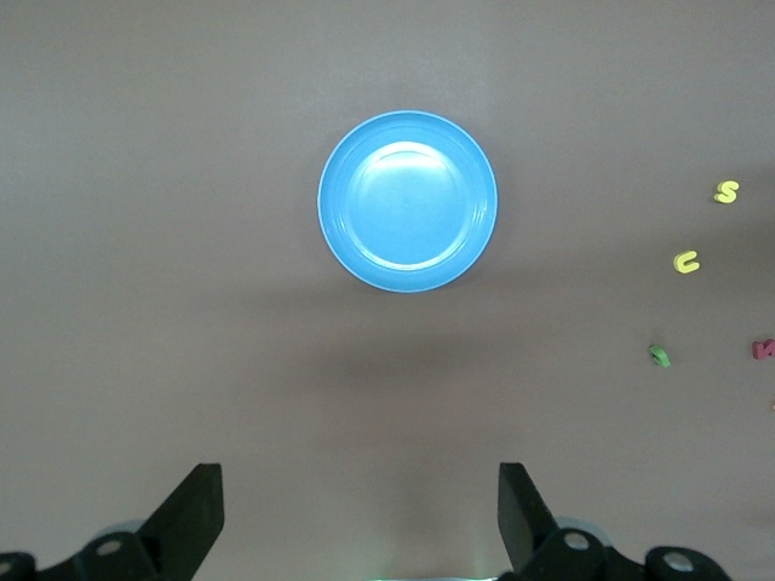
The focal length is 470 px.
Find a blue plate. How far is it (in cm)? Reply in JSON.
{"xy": [407, 194], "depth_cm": 53.1}
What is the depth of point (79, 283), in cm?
56.4
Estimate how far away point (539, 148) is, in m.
0.52
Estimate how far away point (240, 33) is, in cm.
49.9
